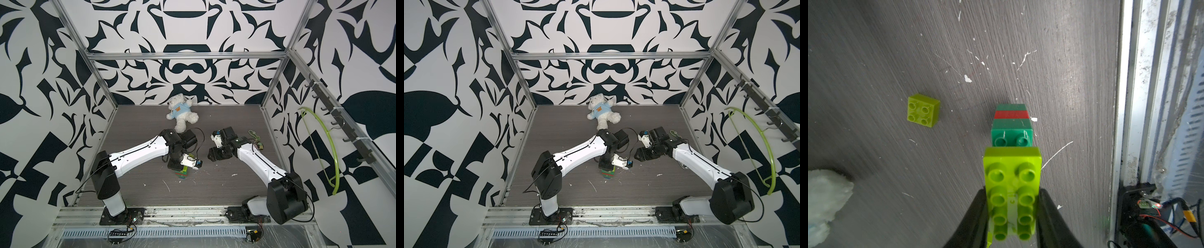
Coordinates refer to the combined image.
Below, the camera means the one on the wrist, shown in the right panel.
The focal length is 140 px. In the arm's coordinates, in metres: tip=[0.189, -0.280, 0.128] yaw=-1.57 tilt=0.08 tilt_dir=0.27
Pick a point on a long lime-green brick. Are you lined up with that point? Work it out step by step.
Long lime-green brick: pixel (1012, 163)
Spot straight below the gripper: (1009, 198)
Gap right in the image ≈ 0.002 m
Gap up in the image ≈ 0.041 m
Image right, in the arm's axes = (cos(yaw), sin(yaw)) = (cos(-1.57), sin(-1.57)) = (0.001, -1.000)
Image up, in the arm's axes = (-sin(yaw), cos(yaw)) = (1.000, 0.001)
Move = gap right * image right + gap up * image up = 0.002 * (0.001, -1.000) + 0.041 * (1.000, 0.001) = (0.041, -0.002) m
Goal = tip + move = (0.189, -0.280) + (0.041, -0.002) = (0.230, -0.282) m
Distance to move = sqrt(0.041^2 + (-0.002)^2) = 0.041 m
Lined up (within 0.02 m)? 0.041 >= 0.02, so no
